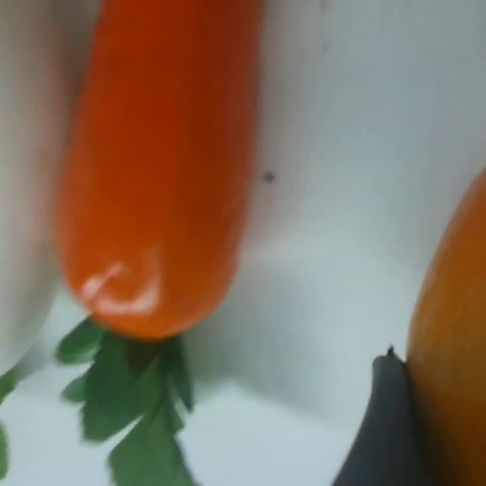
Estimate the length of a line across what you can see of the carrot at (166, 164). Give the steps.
Real size ≈ 4.1 cm
Edge pixels: (70, 150), (252, 177)
Apparent size = √((252 - 70)² + (177 - 150)²) = 184 px
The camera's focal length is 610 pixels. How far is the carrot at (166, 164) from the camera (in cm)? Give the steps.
Depth = focal length × real size / apparent size = 610 × 4.1 / 184 = 13.6 cm
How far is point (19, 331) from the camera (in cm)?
17.0
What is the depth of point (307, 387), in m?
0.19
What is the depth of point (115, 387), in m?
0.15
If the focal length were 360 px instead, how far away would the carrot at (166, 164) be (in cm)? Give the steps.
Depth = focal length × real size / apparent size = 360 × 4.1 / 184 = 8.0 cm
